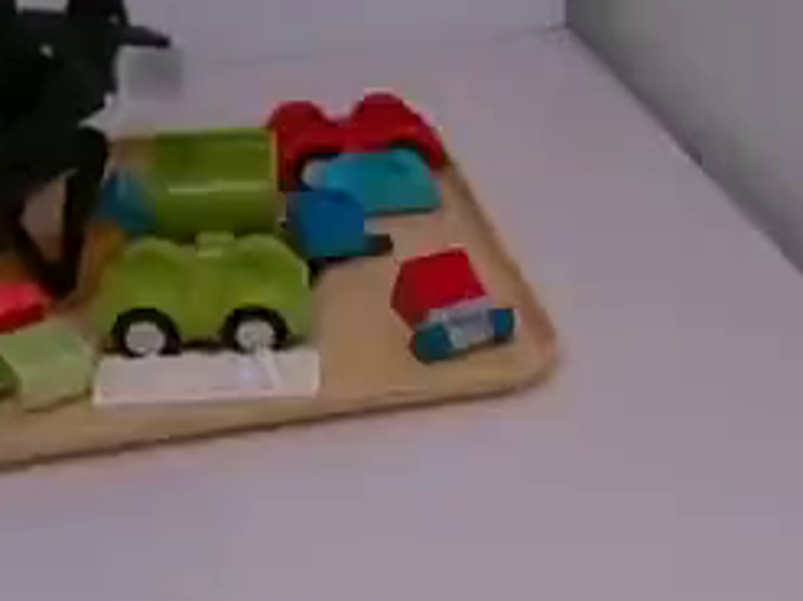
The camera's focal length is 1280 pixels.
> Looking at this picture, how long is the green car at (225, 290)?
9.8 cm
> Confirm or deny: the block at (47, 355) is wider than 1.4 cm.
yes
